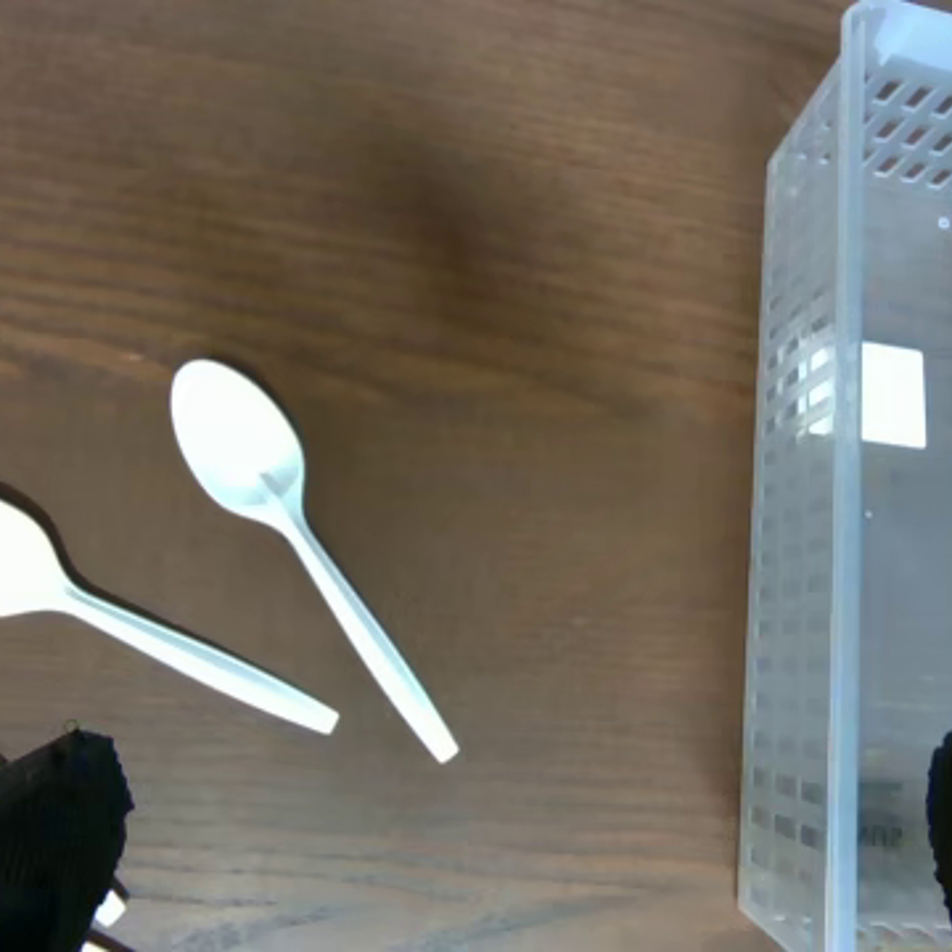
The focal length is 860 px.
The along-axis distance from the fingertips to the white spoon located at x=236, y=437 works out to 21.8 centimeters.
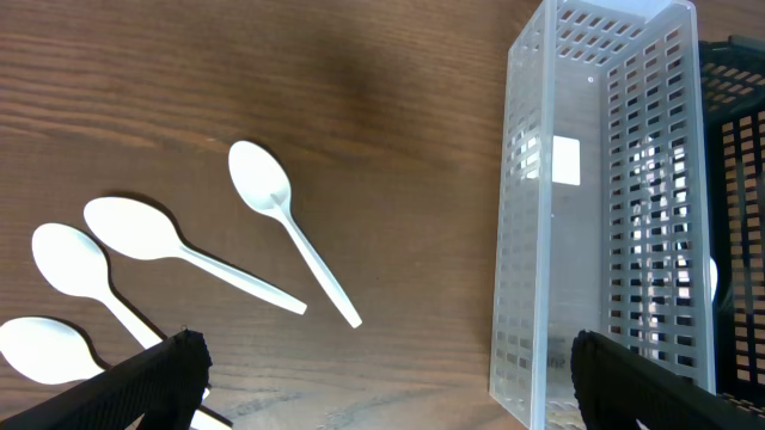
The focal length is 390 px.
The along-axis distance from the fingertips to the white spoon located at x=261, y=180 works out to 21.4 centimeters.
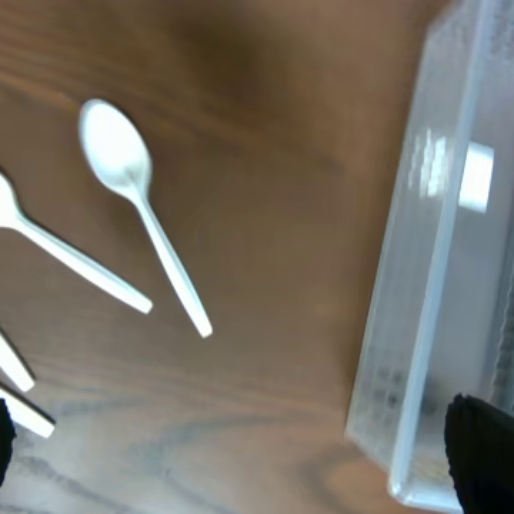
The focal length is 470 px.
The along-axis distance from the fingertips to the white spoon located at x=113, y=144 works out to 24.0 centimeters.
